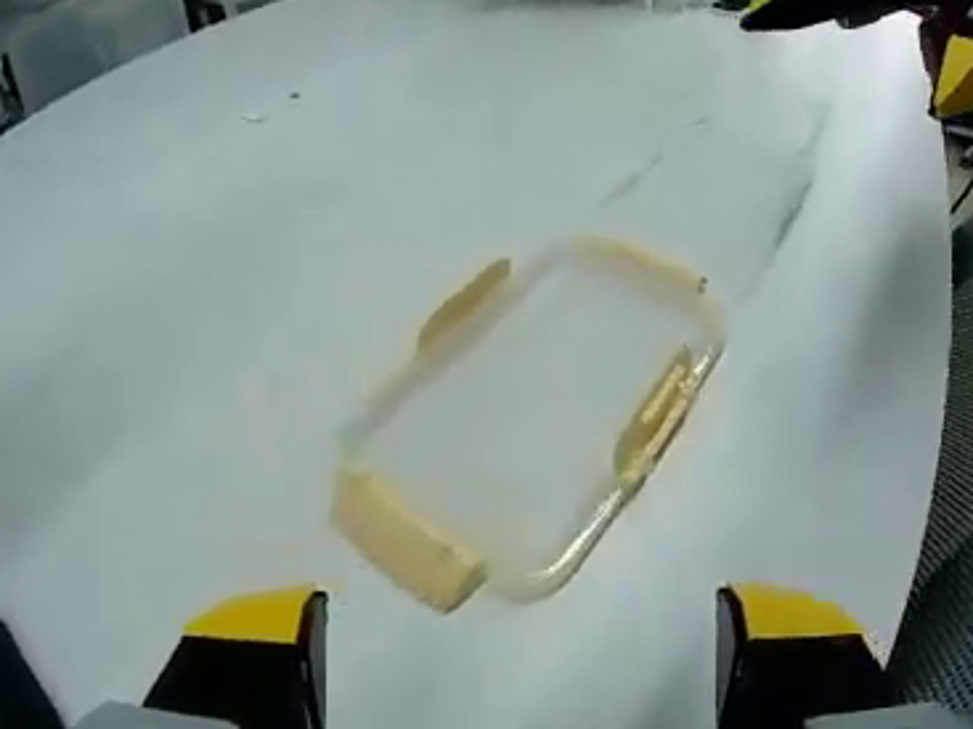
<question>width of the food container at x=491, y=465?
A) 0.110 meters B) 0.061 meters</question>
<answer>A</answer>
